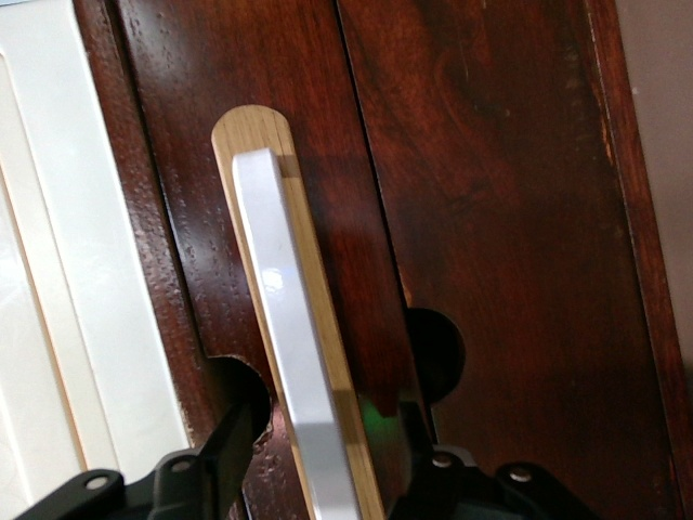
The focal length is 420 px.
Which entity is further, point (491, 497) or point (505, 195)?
point (505, 195)

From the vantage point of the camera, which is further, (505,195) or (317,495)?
(505,195)

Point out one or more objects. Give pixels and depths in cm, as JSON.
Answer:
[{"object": "white handle", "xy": [287, 359], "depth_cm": 13.2}]

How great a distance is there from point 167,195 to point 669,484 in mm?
240

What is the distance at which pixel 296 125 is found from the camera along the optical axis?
15.7 cm

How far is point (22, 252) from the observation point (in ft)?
0.511

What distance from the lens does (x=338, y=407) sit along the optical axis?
15.5 cm

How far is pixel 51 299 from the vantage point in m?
0.158

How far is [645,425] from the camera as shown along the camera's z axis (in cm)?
17.8

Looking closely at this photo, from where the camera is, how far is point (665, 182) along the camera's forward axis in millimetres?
160

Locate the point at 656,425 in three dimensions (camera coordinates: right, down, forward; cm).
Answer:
(13.1, 6.8, 17.8)

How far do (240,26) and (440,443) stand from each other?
0.588 feet

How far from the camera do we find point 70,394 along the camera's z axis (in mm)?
161

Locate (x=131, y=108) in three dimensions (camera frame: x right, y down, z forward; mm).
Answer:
(-80, -57, 153)

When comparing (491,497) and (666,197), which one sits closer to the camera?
(491,497)

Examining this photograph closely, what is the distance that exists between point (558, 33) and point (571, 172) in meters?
0.054

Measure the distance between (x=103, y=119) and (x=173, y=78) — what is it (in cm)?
3.0

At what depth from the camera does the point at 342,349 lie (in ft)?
0.515
